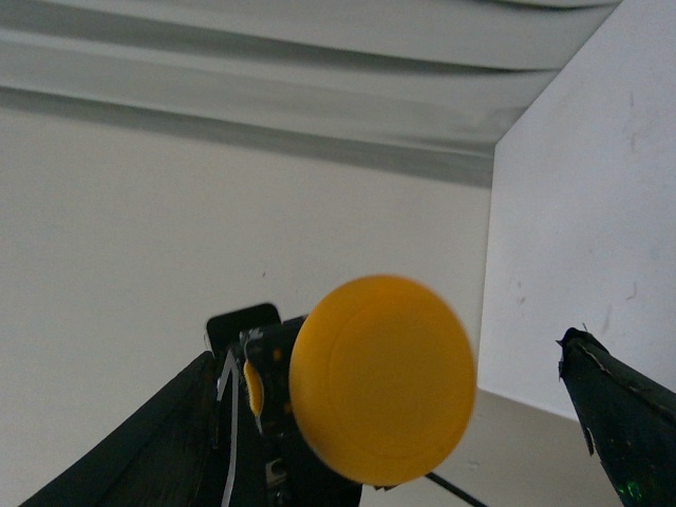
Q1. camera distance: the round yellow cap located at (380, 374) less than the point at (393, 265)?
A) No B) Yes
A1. B

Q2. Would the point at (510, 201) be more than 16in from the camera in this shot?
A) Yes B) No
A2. A

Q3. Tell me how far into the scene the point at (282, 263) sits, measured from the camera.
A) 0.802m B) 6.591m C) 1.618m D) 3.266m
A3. A

